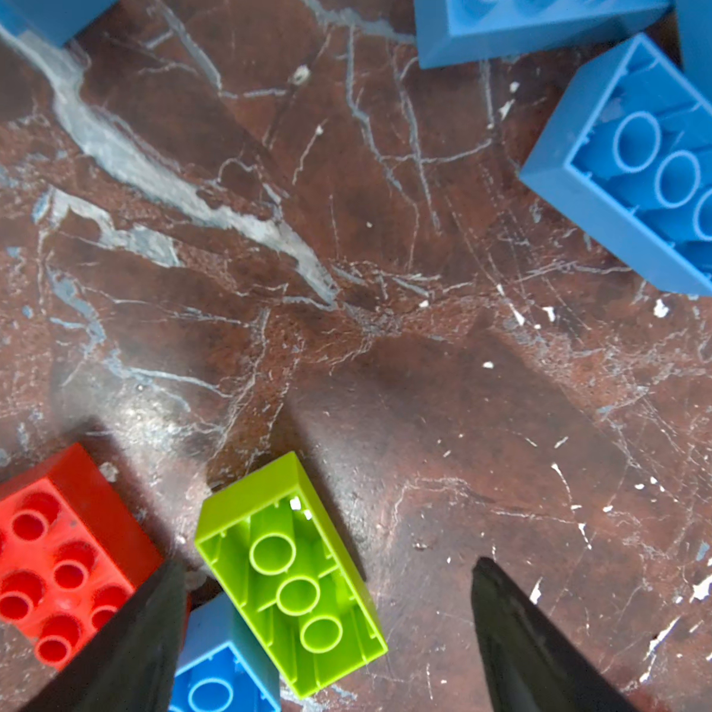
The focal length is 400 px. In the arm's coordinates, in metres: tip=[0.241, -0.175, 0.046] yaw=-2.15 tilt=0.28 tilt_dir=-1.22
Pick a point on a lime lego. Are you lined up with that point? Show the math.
Lime lego: at (291, 576)
Where the gripper would land: (308, 522)
Gap right in the image ≈ -0.005 m
Gap up in the image ≈ -0.014 m
Image right, in the arm's axes = (cos(yaw), sin(yaw)) = (cos(-2.15), sin(-2.15)) = (-0.547, -0.837)
Image up, in the arm's axes = (-sin(yaw), cos(yaw)) = (0.837, -0.547)
Move = gap right · image right + gap up · image up = -0.005 · (-0.547, -0.837) + (-0.014) · (0.837, -0.547) = (-0.009, 0.012) m
Goal = tip + move = (0.241, -0.175) + (-0.009, 0.012) = (0.232, -0.163) m
Distance to move = √((-0.009)² + 0.012²) = 0.015 m
Lined up (within 0.02 m)? 0.015 < 0.02, so yes
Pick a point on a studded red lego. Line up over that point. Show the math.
Studded red lego: at (48, 555)
Where the gripper would land: (308, 522)
Gap right in the image ≈ -0.070 m
Gap up in the image ≈ -0.001 m
Image right, in the arm's axes = (cos(yaw), sin(yaw)) = (cos(-2.15), sin(-2.15)) = (-0.547, -0.837)
Image up, in the arm's axes = (-sin(yaw), cos(yaw)) = (0.837, -0.547)
Move = gap right · image right + gap up · image up = -0.070 · (-0.547, -0.837) + (-0.001) · (0.837, -0.547) = (0.037, 0.059) m
Goal = tip + move = (0.241, -0.175) + (0.037, 0.059) = (0.278, -0.116) m
Distance to move = √(0.037² + 0.059²) = 0.070 m
Lined up to begin with (within 0.02 m)? 0.070 ≥ 0.02, so no
